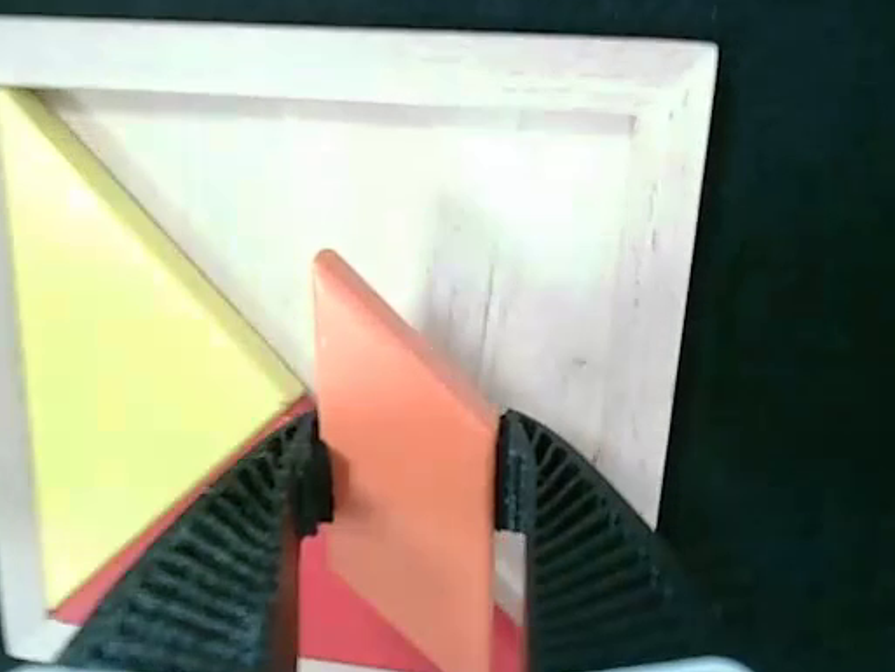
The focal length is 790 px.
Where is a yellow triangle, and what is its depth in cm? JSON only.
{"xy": [152, 381], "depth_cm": 15.5}
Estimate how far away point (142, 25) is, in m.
0.14
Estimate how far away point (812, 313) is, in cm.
13.4
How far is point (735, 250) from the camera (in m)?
0.13
